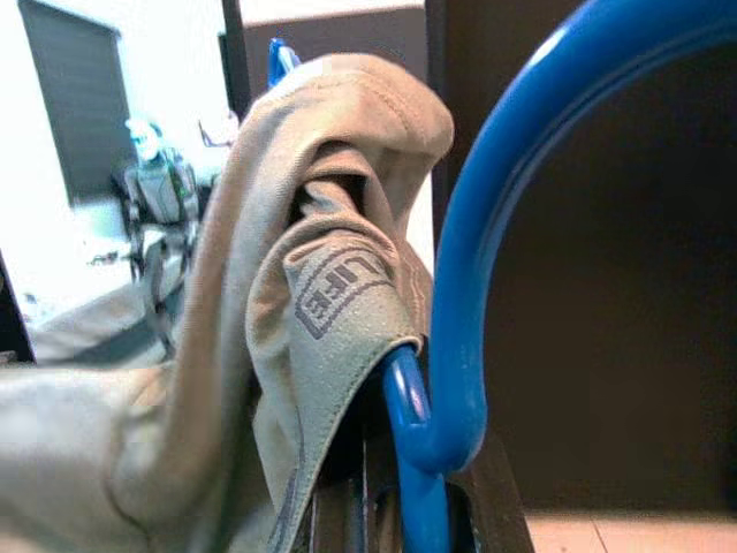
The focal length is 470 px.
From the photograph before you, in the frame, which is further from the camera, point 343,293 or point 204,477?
point 204,477

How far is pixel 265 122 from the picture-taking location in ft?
0.404

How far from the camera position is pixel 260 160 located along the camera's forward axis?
0.389ft

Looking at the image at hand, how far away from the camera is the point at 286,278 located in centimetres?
9.9

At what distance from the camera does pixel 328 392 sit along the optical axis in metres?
0.076

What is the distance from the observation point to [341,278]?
0.285ft

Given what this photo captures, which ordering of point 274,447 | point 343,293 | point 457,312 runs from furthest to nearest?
point 274,447
point 343,293
point 457,312

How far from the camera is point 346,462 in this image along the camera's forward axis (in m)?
0.070

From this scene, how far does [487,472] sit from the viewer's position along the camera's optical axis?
0.068 meters

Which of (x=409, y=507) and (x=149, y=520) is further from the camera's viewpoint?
(x=149, y=520)

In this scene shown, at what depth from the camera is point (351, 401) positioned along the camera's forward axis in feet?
0.242

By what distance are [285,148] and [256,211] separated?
0.059ft

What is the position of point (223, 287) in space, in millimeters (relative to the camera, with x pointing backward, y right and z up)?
(-130, -41, -5)

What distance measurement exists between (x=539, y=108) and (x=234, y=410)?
0.109 meters

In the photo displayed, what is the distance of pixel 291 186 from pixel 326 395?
0.057 meters

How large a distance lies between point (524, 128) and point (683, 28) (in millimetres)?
23

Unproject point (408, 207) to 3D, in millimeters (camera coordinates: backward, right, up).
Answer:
(-175, 15, 23)

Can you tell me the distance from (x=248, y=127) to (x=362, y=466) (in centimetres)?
9.1

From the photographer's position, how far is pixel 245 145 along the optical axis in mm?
120

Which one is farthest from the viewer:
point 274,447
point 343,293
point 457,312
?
point 274,447

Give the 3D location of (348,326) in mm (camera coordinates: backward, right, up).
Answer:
(-78, -3, -9)

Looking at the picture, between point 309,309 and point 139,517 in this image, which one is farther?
point 139,517
